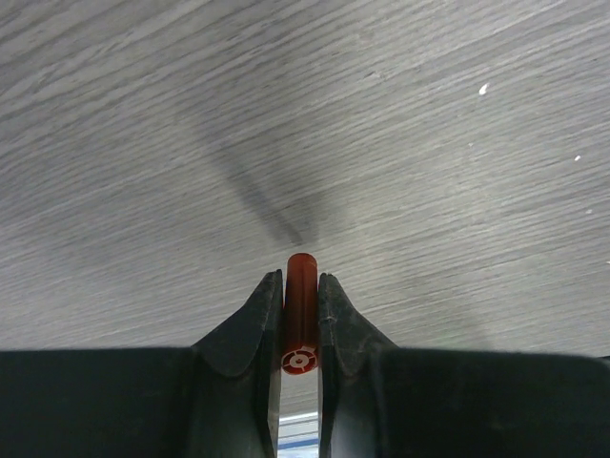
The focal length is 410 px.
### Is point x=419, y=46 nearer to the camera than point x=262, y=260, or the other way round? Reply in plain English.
It's point x=419, y=46.

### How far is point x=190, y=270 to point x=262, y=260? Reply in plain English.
31 mm

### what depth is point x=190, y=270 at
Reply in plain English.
Point x=190, y=270 sits about 172 mm away.

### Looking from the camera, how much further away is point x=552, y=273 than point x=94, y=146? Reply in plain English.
By about 56 mm.

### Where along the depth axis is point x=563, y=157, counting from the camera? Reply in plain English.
Estimated at 132 mm.

